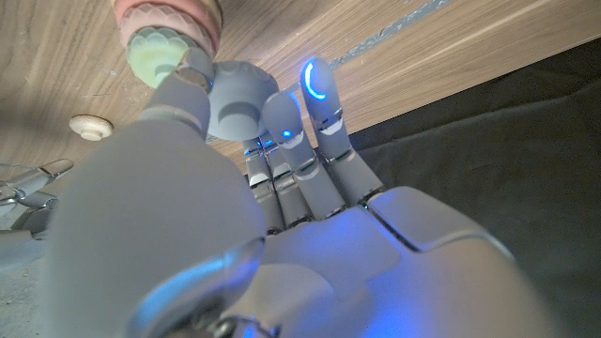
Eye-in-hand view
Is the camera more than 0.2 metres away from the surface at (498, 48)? Yes.
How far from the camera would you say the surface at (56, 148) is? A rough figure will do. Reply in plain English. It's 0.41 metres away.
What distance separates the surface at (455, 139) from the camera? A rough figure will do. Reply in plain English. Depth: 0.43 metres.
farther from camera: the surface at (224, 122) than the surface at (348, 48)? No.
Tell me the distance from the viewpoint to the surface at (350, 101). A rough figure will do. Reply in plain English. That's 0.41 metres.
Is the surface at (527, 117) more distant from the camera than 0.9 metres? No.
